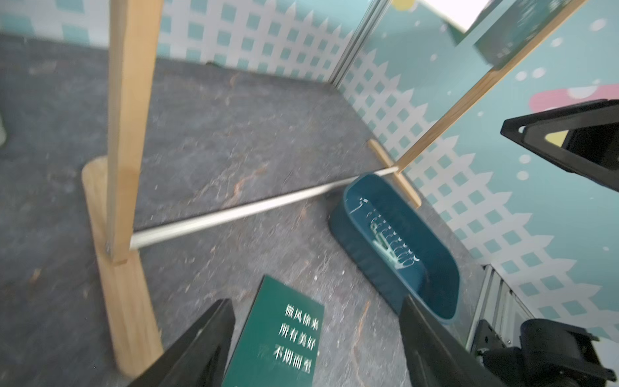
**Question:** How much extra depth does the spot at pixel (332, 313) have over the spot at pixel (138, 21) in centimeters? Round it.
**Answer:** 22 centimeters

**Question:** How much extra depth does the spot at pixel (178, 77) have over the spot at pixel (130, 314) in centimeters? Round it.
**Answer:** 21 centimeters

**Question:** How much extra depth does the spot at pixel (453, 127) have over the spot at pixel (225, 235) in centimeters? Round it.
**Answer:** 30 centimeters

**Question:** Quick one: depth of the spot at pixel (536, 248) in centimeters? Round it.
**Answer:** 53 centimeters

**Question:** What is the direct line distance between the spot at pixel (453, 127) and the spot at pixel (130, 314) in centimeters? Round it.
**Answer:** 73 centimeters

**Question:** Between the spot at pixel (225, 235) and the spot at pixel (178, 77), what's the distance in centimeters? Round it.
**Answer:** 31 centimeters

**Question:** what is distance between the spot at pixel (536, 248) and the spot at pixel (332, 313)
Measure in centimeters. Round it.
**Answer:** 57 centimeters

